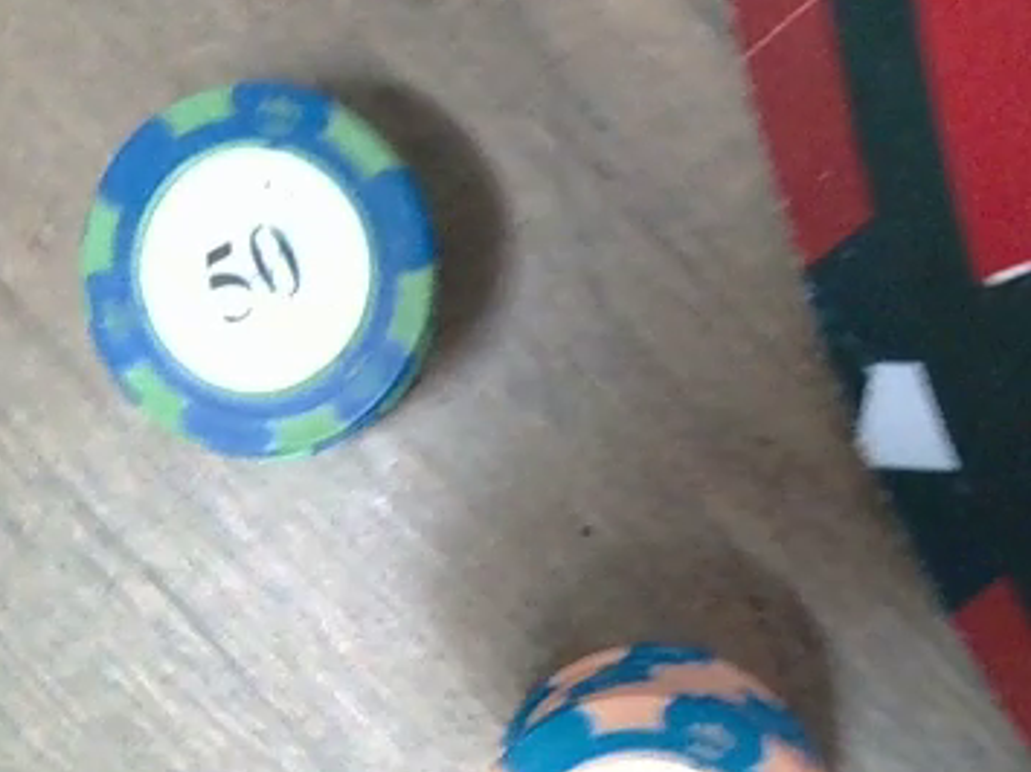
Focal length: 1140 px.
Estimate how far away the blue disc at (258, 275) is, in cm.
12.2
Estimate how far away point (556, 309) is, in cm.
13.3
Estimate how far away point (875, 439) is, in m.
0.128
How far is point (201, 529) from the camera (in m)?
0.143
